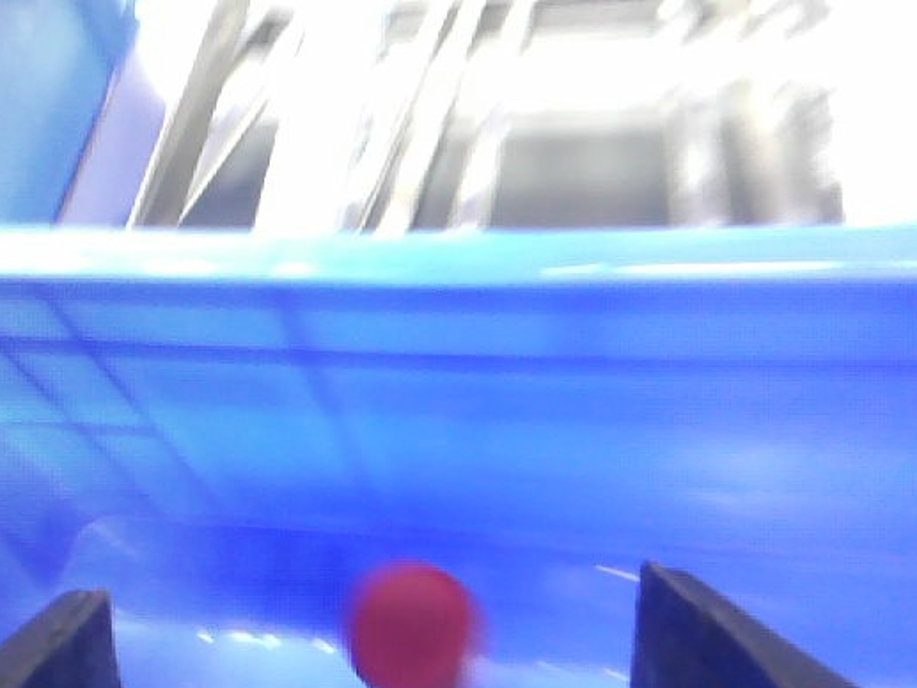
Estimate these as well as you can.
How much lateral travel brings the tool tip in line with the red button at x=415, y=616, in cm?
1.4 to the right
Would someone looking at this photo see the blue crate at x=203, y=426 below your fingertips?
no
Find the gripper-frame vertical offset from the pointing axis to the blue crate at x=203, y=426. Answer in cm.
3.9 down
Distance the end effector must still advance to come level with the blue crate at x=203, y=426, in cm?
17.4
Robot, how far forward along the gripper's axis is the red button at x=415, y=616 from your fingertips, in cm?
12.3
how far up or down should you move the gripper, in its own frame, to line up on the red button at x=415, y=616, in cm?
7.9 down
